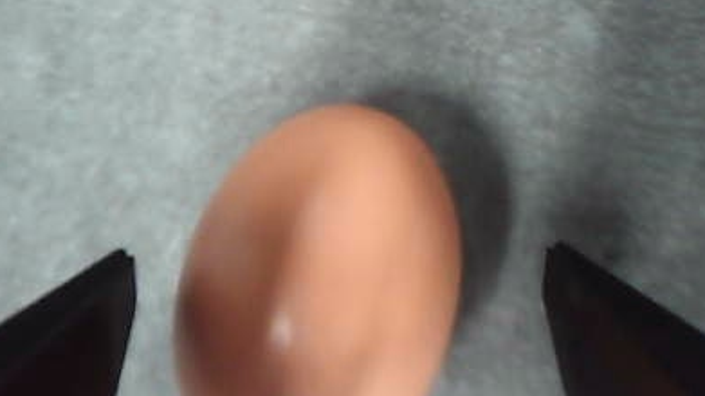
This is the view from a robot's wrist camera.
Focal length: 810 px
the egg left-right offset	0.4 cm to the left
